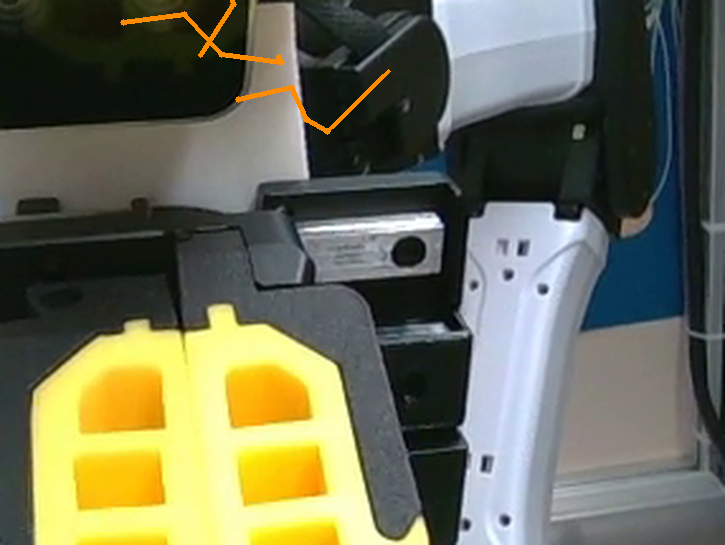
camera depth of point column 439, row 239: 17 cm
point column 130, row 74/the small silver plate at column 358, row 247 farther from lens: The small silver plate at column 358, row 247
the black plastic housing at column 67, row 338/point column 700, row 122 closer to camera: The black plastic housing at column 67, row 338
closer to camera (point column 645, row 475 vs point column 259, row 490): Point column 259, row 490
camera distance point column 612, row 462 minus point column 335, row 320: 68 cm
